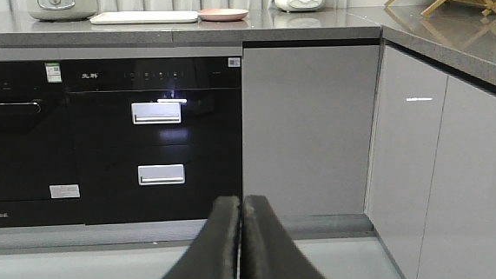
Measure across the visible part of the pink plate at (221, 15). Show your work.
Physical span ≈ 17.1 cm
Edge pixels: (199, 15), (246, 15)
Span in pixels = 246 - 199 = 47 px
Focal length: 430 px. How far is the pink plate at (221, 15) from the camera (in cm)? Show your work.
Distance from the camera = focal length · physical span / span in pixels = 430 · 17.1 / 47 = 156.4 cm
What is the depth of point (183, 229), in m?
1.665
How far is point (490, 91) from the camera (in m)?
0.853
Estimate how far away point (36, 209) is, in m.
1.586
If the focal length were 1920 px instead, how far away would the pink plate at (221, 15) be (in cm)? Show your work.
Distance from the camera = focal length · physical span / span in pixels = 1920 · 17.1 / 47 = 698.6 cm
